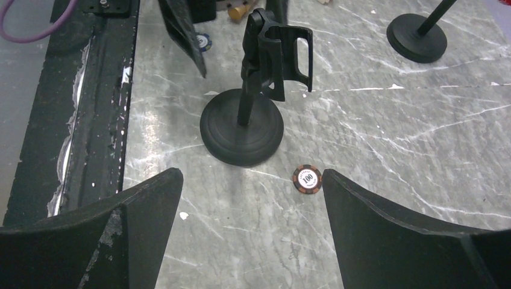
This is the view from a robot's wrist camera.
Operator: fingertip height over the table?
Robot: ~18.4 cm.
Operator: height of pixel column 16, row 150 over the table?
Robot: ~0.0 cm.
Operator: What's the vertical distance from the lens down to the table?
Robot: ~32.8 cm.
